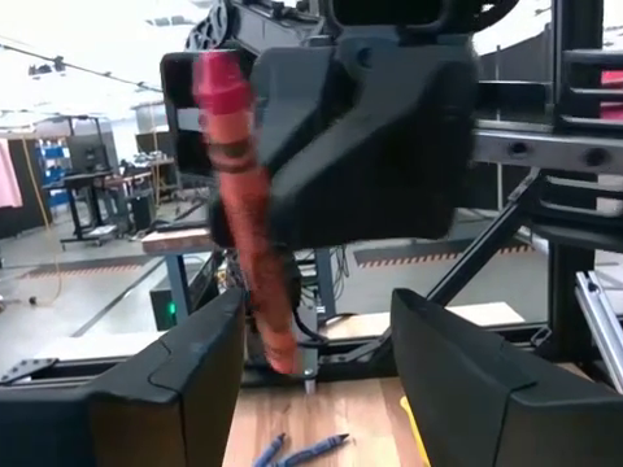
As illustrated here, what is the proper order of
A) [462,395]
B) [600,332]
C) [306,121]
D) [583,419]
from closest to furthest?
[583,419], [462,395], [306,121], [600,332]

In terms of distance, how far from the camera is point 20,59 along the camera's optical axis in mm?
4480

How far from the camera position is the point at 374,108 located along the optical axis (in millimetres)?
116

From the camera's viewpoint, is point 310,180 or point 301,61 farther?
point 301,61

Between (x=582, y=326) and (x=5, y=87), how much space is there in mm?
5763

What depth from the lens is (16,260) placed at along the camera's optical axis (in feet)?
15.978

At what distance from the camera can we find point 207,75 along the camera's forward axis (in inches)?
2.89

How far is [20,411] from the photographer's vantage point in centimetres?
3.2

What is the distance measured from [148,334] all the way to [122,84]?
506.7cm

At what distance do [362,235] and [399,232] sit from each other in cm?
1.6

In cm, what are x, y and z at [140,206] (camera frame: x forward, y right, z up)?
(548.3, -228.6, 35.7)

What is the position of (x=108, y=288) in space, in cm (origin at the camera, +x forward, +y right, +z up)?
(371.8, -185.9, -50.4)

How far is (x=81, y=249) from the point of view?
517.5 cm

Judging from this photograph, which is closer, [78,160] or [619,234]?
[619,234]

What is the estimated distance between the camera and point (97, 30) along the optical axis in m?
4.546

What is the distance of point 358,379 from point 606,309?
278 mm

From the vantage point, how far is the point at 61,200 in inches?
207.85

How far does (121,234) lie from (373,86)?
19.721 ft

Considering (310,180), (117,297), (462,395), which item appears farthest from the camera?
(117,297)

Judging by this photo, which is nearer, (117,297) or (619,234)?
(619,234)

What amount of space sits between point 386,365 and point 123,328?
9.059ft

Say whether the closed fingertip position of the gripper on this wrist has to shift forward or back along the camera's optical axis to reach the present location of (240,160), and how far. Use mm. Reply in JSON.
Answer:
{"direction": "back", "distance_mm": 28}

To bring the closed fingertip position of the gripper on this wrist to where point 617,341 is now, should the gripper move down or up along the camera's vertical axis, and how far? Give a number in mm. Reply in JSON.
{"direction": "down", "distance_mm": 90}

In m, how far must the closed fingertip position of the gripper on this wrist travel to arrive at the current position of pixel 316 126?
0.054

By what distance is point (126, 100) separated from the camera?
196.40 inches

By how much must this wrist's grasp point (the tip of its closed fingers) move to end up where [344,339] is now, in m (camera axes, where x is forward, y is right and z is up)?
(0.465, 0.041, -0.124)

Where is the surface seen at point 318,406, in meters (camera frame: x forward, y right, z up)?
(0.474, 0.007, -0.196)
